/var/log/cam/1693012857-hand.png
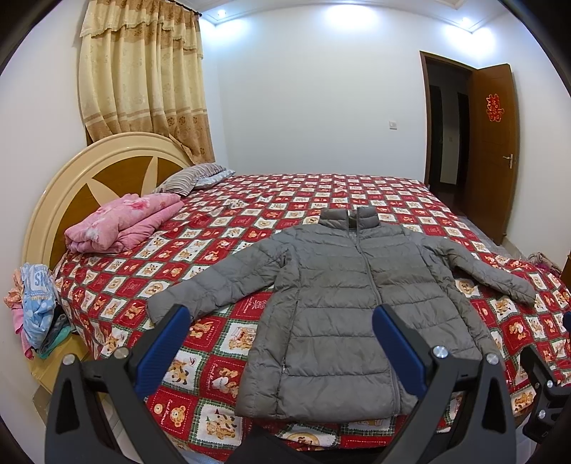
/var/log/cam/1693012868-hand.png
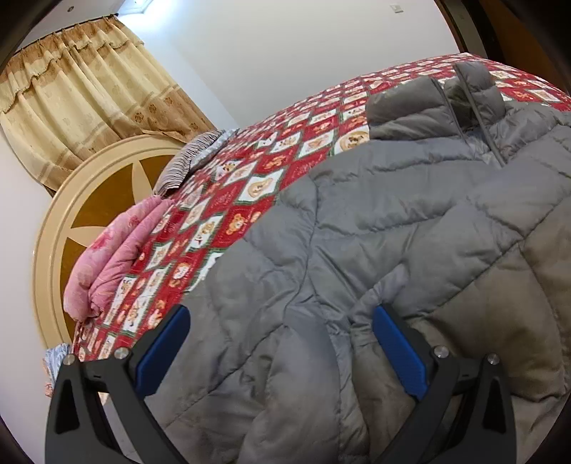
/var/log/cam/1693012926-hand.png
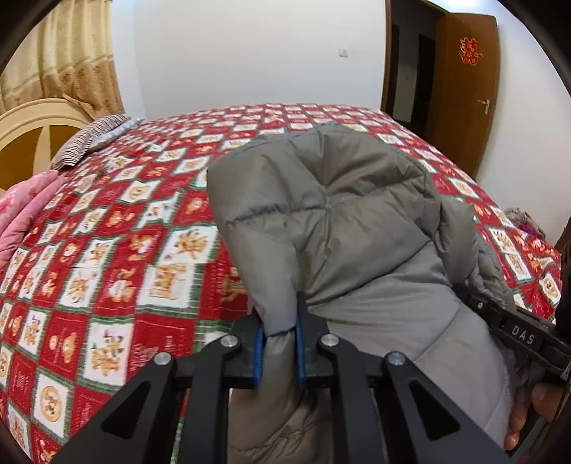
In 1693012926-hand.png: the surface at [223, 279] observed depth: 0.8 ft
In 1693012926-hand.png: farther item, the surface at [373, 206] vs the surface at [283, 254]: The surface at [373, 206]
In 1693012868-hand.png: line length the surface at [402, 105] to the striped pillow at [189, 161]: 3.8 ft
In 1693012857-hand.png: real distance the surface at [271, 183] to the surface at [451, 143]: 13.1 ft
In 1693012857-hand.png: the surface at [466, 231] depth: 2.1 ft
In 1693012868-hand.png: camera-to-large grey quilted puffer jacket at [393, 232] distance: 0.4 ft
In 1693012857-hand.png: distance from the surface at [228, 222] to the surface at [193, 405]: 2.3 ft
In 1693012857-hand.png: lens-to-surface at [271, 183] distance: 4.7 ft
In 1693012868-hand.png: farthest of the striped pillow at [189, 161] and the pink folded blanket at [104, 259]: The striped pillow
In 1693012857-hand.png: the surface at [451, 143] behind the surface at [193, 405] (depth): 8.6 ft
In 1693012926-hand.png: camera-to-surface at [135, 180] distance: 1.4 ft
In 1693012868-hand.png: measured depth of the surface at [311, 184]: 0.7 ft
